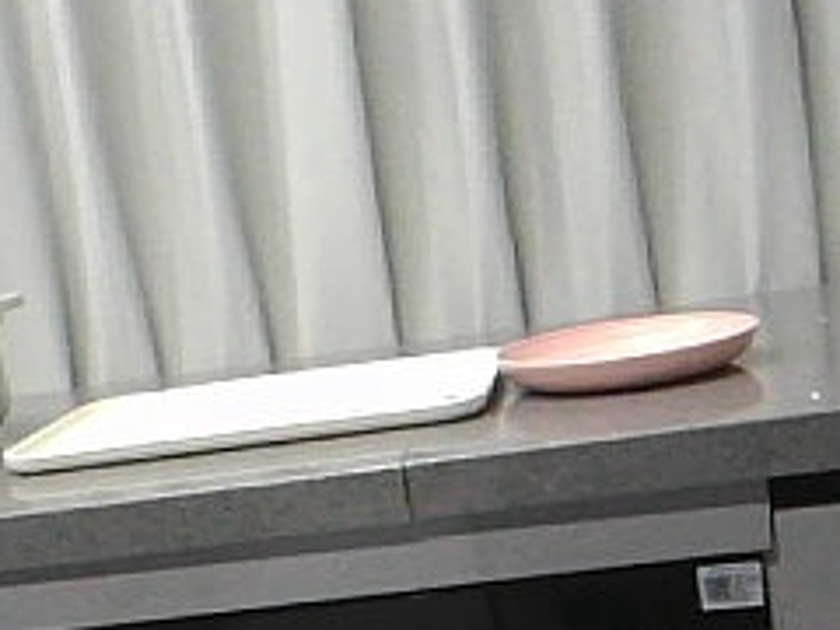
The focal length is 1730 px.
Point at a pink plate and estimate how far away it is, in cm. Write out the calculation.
Pixel: (677, 344)
Opposite edges: (502, 368), (752, 338)
Span in the image = √((752 - 502)² + (368 - 338)²) = 252 px
Real span ≈ 17.8 cm
Depth = focal length × real span / span in the image = 1730 × 17.8 / 252 = 122.2 cm
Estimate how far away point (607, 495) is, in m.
1.097
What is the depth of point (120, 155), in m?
1.739
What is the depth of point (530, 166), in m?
1.685
